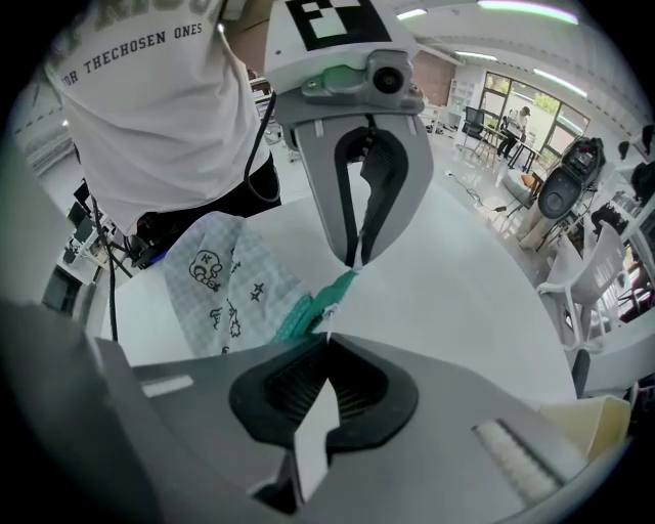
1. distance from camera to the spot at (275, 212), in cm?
20.4 centimeters.
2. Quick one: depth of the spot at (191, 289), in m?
0.123 meters.
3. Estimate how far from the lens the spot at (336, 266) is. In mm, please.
156 millimeters.
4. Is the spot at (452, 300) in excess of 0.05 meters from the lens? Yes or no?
Yes.
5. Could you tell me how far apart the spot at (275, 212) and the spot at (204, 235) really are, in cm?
10.0 centimeters.
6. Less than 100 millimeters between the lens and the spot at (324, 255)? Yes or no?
No.
